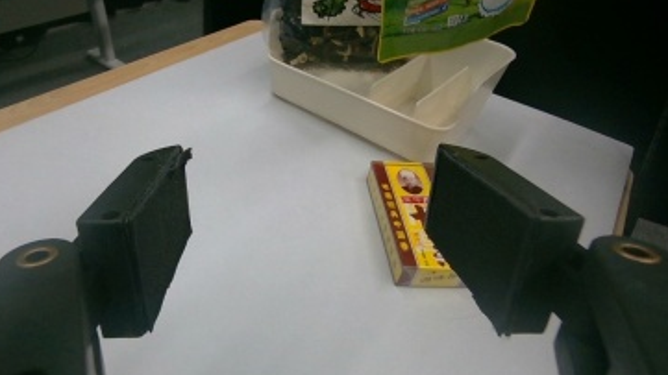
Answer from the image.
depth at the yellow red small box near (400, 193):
0.339 metres
